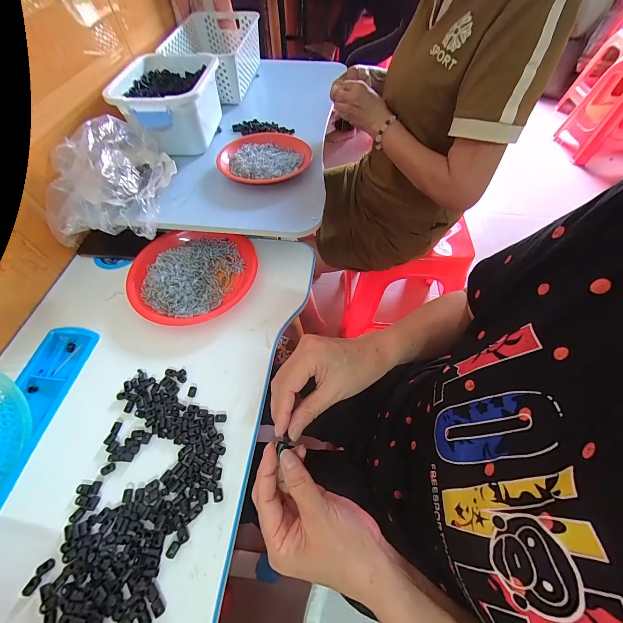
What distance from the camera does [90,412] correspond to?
1.366 ft

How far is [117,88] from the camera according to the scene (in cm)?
62.9

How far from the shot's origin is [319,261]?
833 mm

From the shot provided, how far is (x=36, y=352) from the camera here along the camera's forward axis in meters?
0.481

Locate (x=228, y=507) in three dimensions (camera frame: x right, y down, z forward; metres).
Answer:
(-0.102, 0.241, 0.350)

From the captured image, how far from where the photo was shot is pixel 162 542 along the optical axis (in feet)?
1.085

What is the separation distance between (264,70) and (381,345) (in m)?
1.177

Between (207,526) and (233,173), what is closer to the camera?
(207,526)

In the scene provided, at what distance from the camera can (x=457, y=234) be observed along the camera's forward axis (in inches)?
34.30

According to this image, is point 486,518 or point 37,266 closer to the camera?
point 486,518

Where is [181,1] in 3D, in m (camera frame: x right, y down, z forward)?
(-0.411, -0.984, 0.902)

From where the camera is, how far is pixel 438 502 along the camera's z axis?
0.816ft

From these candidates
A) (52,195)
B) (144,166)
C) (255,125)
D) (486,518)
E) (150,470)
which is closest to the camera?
(486,518)

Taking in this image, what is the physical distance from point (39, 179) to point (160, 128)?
0.829 ft

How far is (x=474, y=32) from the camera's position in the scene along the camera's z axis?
43.5 cm

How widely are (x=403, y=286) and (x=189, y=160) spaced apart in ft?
3.332

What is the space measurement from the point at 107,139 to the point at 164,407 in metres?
0.489

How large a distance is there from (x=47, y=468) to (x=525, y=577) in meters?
0.531

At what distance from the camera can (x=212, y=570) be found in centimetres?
32.0

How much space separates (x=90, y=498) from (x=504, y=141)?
0.778m

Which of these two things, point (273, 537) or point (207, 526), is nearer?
point (273, 537)

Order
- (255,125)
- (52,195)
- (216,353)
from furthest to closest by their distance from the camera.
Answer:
(255,125) → (52,195) → (216,353)

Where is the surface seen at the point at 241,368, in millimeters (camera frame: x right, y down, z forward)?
(-110, 89, 445)
